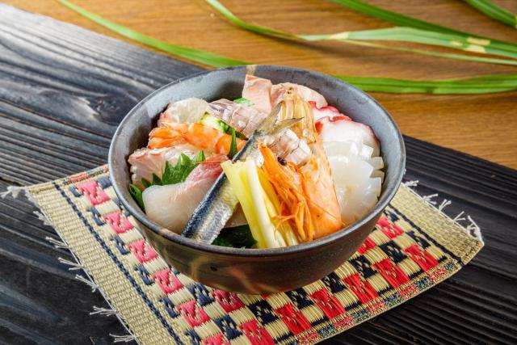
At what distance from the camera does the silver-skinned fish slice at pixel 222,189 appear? Roughly 501 millimeters.
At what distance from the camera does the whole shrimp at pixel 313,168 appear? Roughly 512 millimeters.
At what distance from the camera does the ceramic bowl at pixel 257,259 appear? Roughly 476 millimeters.
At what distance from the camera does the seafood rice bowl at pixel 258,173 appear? Roughly 504 millimeters.
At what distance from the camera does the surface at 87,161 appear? Roughly 665 millimeters.
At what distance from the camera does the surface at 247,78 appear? Roughly 587 millimeters.
